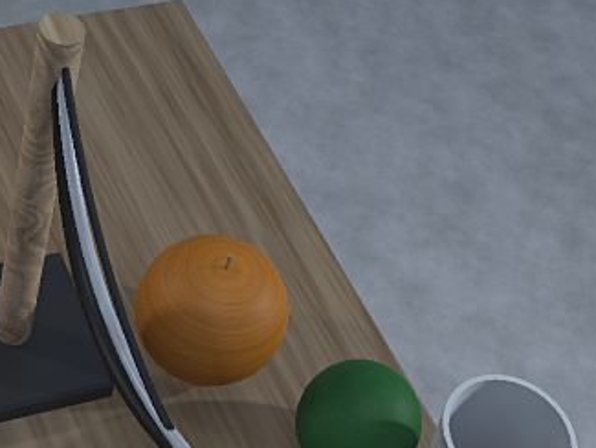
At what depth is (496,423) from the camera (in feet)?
2.397

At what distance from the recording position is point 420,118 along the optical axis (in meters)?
1.945

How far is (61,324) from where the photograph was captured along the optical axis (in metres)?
0.765

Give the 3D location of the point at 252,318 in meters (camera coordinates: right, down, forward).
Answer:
(-0.023, 0.048, 0.734)

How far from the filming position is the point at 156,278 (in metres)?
0.742

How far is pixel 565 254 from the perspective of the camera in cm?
185.2

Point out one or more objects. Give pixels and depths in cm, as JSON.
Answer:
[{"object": "ball", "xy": [358, 421], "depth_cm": 71.7}]

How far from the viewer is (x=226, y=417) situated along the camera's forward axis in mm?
772

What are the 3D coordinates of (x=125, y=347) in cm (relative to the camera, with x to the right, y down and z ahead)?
(-7.1, 5.1, 59.2)

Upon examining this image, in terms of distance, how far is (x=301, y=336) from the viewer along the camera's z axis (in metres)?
0.818

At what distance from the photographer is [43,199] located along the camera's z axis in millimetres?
661
